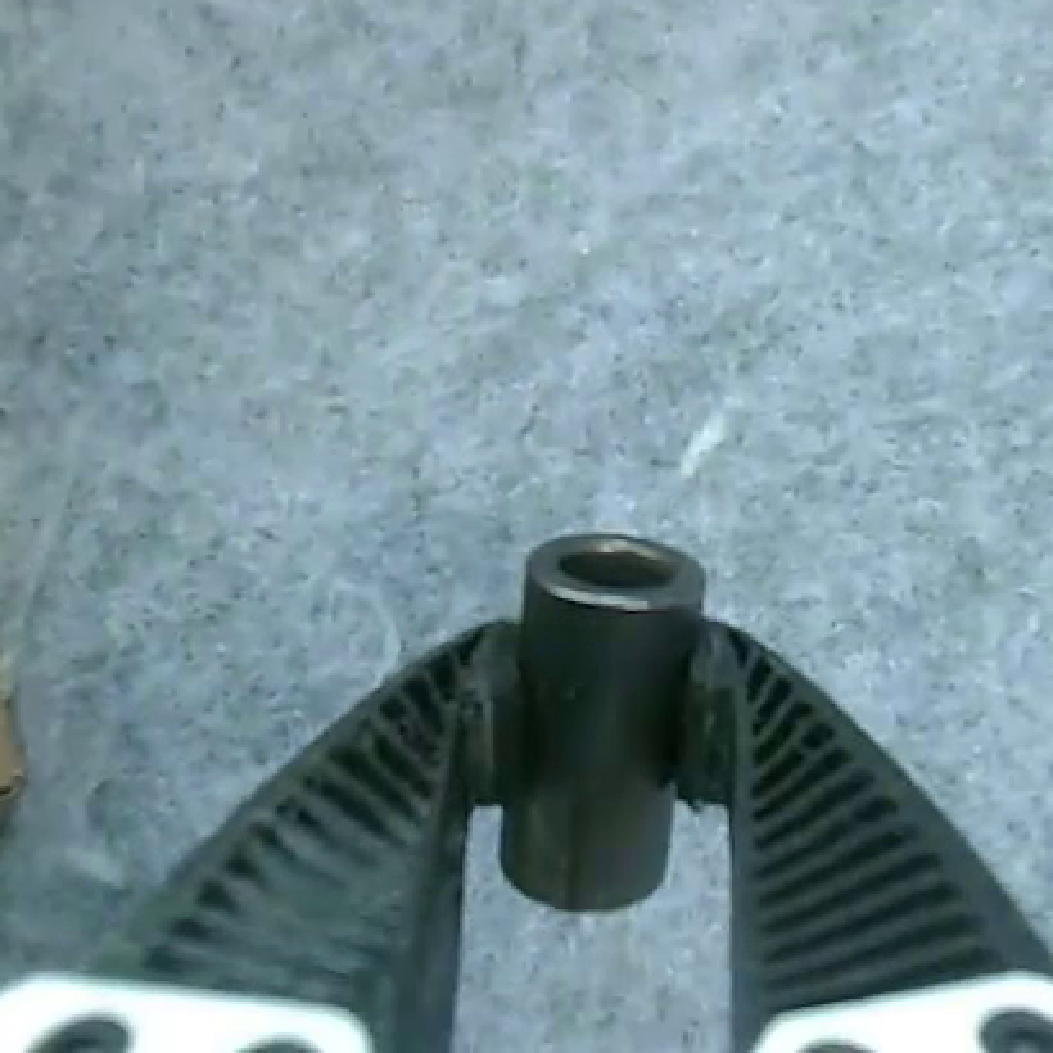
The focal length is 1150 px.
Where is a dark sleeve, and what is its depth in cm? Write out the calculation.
Location: (589, 807)
Edges: (573, 911), (622, 534)
Size in pixels = sqrt((622 - 573)^2 + (911 - 534)^2) = 380 px
True size ≈ 3.9 cm
Depth = focal length * true size / size in pixels = 1150 * 3.9 / 380 = 11.8 cm
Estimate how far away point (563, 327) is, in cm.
17.6
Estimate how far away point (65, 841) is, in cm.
17.4
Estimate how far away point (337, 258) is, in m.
0.184
